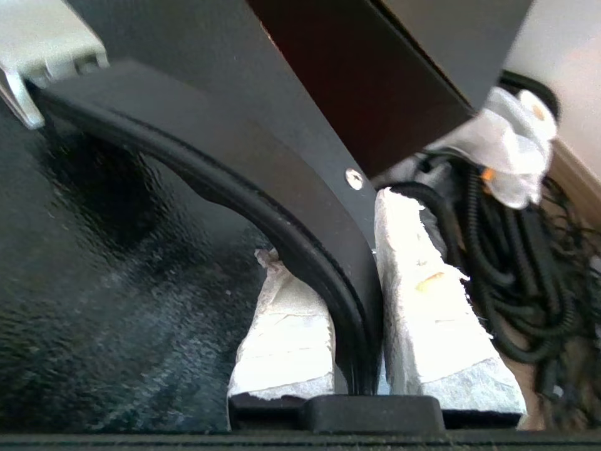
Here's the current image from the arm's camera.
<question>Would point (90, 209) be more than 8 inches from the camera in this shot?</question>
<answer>No.</answer>
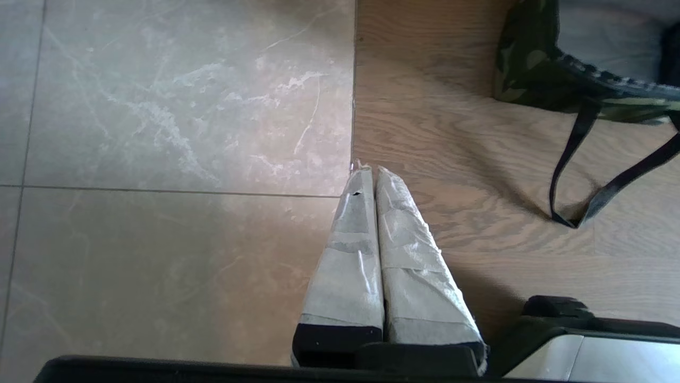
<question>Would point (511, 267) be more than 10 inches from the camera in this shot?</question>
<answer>Yes.</answer>
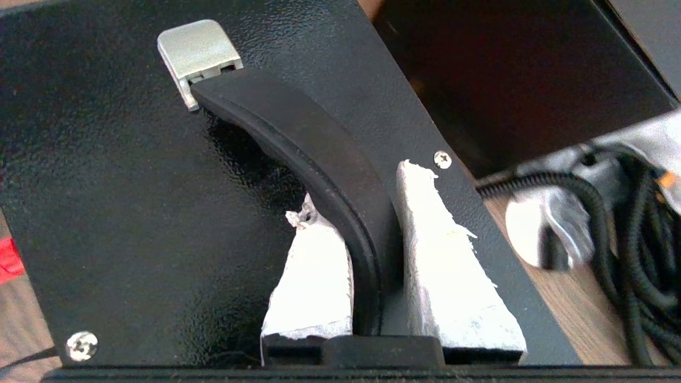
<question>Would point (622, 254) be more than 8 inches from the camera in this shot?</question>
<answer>Yes.</answer>
